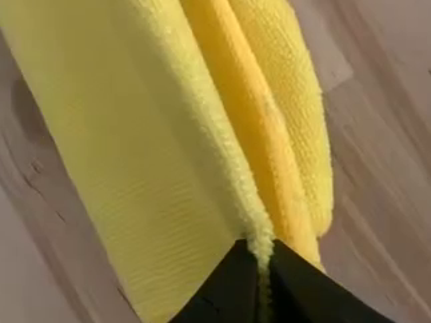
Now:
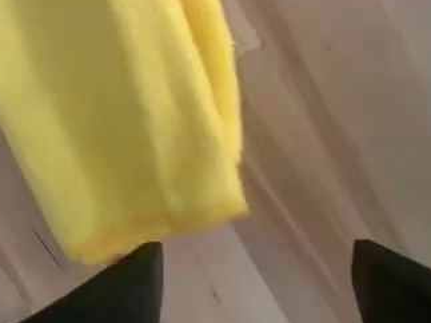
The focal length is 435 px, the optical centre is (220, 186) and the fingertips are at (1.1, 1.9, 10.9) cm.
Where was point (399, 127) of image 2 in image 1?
out of view
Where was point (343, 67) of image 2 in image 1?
out of view
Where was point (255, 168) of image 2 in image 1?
[350, 207]
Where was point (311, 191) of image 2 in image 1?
[416, 232]
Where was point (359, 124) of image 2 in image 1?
out of view
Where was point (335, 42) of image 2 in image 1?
out of view
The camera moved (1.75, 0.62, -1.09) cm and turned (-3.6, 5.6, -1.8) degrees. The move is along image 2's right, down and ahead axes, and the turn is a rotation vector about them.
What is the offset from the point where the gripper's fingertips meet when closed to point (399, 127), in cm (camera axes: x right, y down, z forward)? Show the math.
Same point in image 1: out of view, so can't triangulate
Depth ≈ 15.9 cm
Right of the camera = (x - centre x) × depth / focal length = (399 - 220) × 15.9 / 435 = 6.5 cm
Down from the camera = (y - centre y) × depth / focal length = (127 - 186) × 15.9 / 435 = -2.2 cm
From the fingertips = (right, down, depth) - fingertips = (6.5, -2.2, 15.9) - (1.1, 1.9, 10.9) = (5.4, -4.1, 5.0) cm
Between the fingers? no
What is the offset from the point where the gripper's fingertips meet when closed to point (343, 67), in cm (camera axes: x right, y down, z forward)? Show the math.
Same point in image 1: out of view, so can't triangulate
Depth ≈ 15.9 cm
Right of the camera = (x - centre x) × depth / focal length = (343 - 220) × 15.9 / 435 = 4.5 cm
Down from the camera = (y - centre y) × depth / focal length = (67 - 186) × 15.9 / 435 = -4.3 cm
From the fingertips = (right, down, depth) - fingertips = (4.5, -4.3, 15.9) - (1.1, 1.9, 10.9) = (3.4, -6.2, 5.0) cm
Between the fingers? no
